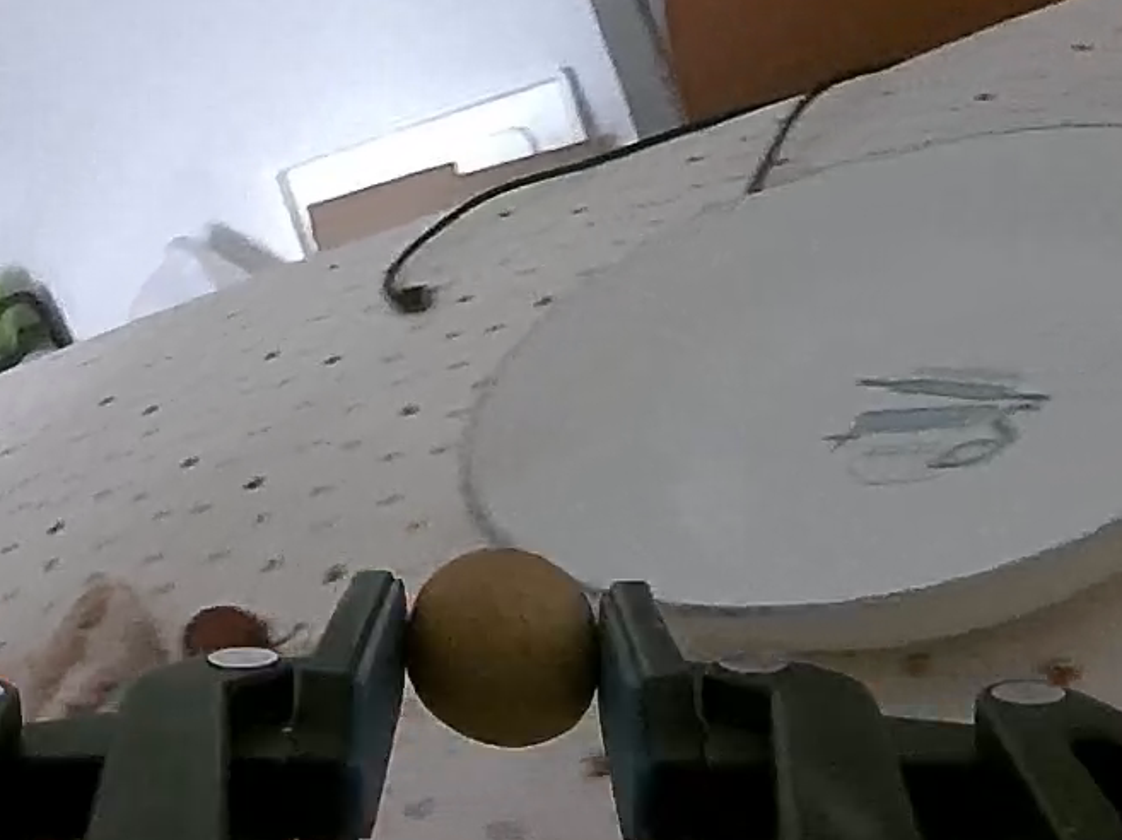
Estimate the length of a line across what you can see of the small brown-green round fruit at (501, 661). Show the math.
True size: about 2.0 cm
Edge pixels: (501, 550), (501, 746)
Size in the image = 746 - 550 = 196 px
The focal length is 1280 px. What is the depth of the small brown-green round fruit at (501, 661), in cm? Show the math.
Distance = focal length * true size / size in the image = 1280 * 2.0 / 196 = 13.1 cm
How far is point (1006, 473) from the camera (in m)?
0.261
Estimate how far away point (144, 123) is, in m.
1.875
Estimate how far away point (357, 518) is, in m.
0.361
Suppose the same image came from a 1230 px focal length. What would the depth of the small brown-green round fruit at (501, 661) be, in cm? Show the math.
Distance = focal length * true size / size in the image = 1230 * 2.0 / 196 = 12.6 cm
